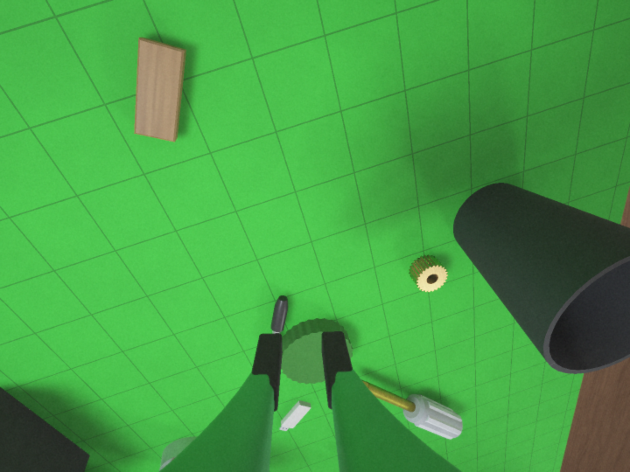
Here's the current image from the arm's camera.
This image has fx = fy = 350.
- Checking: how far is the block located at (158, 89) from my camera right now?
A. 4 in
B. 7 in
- B
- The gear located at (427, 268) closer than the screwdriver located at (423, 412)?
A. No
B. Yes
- B
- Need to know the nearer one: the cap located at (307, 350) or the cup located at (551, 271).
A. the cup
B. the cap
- A
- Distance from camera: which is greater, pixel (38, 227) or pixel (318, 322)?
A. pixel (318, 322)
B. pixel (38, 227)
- A
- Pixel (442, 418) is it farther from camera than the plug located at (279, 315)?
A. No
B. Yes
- B
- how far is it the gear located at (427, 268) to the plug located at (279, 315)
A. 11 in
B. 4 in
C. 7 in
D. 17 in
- B
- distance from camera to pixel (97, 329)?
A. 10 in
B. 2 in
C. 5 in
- A
